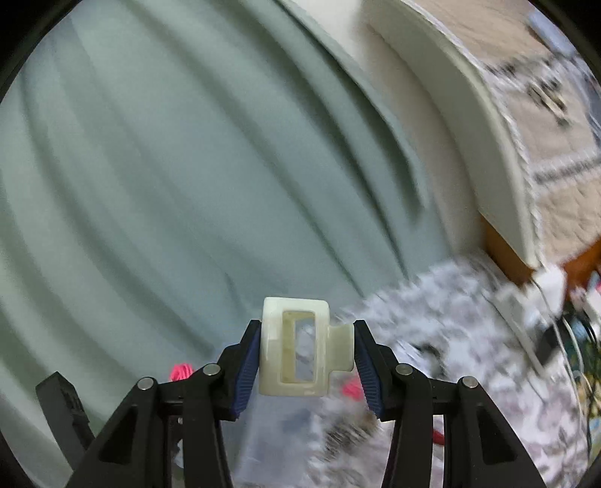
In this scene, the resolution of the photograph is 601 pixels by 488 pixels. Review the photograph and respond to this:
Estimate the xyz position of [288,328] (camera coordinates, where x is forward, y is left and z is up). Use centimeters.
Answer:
(11.9, 0.9, -3.4)

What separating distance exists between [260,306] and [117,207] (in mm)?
467

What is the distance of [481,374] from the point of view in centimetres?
24.6

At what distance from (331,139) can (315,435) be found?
0.54 metres

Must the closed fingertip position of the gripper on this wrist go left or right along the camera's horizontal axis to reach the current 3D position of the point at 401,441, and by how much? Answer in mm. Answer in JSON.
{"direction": "right", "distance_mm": 25}

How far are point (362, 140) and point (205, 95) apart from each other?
0.966 ft

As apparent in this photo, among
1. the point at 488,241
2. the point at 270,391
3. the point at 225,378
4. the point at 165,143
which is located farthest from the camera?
the point at 488,241

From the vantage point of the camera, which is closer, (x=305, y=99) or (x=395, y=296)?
(x=305, y=99)

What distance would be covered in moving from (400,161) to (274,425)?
1.941 ft

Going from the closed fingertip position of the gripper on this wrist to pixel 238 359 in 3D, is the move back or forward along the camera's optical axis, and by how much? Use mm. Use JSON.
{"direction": "back", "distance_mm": 46}

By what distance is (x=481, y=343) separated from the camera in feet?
0.93

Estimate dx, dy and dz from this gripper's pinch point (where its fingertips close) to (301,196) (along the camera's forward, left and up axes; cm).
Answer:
(26.0, 0.6, 15.4)

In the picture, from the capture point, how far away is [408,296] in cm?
48.2

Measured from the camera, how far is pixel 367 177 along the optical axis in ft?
1.19

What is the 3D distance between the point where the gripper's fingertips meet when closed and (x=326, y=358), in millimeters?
25

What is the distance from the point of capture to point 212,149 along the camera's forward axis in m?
0.37

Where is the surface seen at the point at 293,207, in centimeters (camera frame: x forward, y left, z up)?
(46.0, 2.3, 11.7)

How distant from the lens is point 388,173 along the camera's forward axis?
353 millimetres

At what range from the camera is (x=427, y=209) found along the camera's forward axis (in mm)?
407

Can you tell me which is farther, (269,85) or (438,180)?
(438,180)

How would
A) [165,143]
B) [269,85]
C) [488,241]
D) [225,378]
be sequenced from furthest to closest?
[488,241] > [165,143] > [269,85] > [225,378]

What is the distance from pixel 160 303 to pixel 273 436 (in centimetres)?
43.4

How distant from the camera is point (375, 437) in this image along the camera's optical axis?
285 millimetres

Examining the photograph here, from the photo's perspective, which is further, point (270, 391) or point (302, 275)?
point (302, 275)

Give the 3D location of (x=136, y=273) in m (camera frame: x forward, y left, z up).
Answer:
(0.469, 0.426, -0.024)

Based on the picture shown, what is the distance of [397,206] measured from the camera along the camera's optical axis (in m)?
0.39
